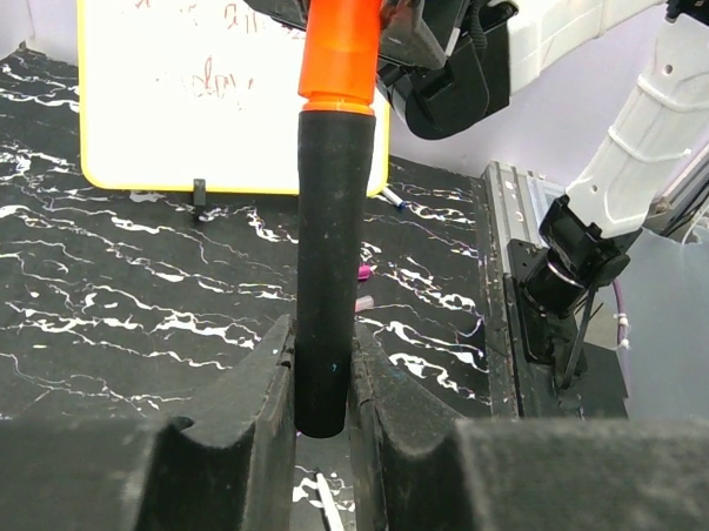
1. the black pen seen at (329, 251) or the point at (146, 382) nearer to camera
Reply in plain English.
Weighing the black pen seen at (329, 251) against the point at (146, 382) for camera distance, the nearer is the black pen seen at (329, 251).
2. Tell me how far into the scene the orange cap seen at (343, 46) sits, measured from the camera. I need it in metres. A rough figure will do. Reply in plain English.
The distance between the lens and the orange cap seen at (343, 46) is 0.10m.
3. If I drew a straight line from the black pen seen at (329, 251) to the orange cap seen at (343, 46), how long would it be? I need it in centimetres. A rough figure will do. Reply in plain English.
The straight-line distance between the black pen seen at (329, 251) and the orange cap seen at (343, 46) is 4cm.
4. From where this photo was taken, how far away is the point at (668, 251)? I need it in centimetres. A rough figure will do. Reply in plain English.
Along the camera's viewing axis, the point at (668, 251) is 79cm out.
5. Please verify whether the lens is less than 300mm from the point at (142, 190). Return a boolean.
False
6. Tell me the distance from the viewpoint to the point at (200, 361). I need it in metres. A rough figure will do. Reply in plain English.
The distance between the lens and the point at (200, 361) is 0.45m.
